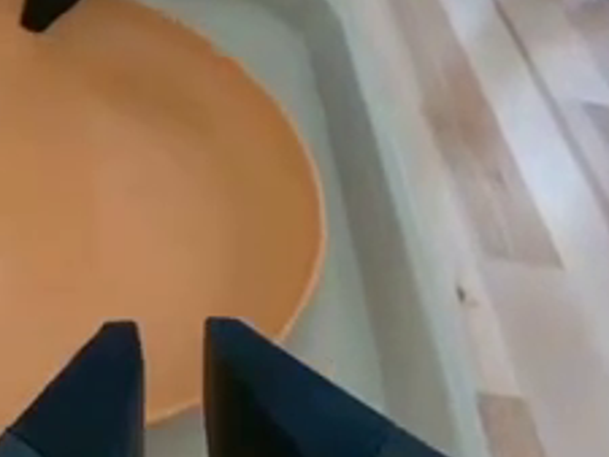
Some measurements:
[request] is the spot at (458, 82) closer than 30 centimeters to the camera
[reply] No.
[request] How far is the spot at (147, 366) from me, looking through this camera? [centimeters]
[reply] 29.7
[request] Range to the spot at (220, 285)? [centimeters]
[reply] 32.7
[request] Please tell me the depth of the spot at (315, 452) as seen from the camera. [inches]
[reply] 2.9
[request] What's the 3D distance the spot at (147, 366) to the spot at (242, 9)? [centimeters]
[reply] 27.5
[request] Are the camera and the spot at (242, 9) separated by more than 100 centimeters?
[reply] No.
